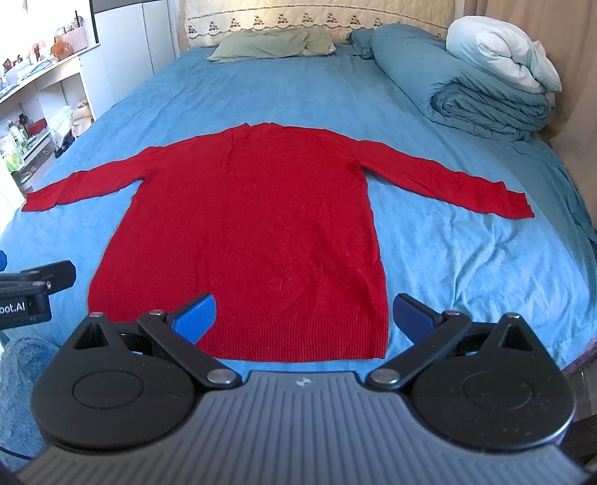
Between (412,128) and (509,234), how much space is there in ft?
1.232

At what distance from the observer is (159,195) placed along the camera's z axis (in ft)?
1.596

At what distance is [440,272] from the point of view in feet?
1.227

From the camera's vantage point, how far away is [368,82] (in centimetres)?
91.0

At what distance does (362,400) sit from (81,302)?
1.506ft

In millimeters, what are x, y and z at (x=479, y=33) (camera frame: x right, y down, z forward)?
(526, -603, 538)

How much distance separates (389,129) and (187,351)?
2.301ft

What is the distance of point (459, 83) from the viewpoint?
592 mm

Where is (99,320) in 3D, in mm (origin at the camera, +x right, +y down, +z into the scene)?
(-69, 29, 71)

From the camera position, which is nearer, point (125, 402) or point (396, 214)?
point (125, 402)

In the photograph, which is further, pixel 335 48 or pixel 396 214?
pixel 335 48

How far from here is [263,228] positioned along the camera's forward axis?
42.6 cm

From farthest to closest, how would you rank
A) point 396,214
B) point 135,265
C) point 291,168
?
1. point 291,168
2. point 396,214
3. point 135,265

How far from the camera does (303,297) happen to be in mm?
347

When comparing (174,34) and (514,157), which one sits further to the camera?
(174,34)

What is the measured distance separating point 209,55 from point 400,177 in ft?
4.650

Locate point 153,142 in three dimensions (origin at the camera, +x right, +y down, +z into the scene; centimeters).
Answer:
(-40.7, -24.7, 64.2)

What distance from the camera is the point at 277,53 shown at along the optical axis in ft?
3.945

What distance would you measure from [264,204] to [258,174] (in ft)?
0.301

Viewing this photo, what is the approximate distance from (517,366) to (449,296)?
1.107 feet

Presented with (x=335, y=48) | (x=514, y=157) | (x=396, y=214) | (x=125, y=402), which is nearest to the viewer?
(x=125, y=402)

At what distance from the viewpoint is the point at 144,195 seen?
0.488 metres

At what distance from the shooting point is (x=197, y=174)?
20.83 inches
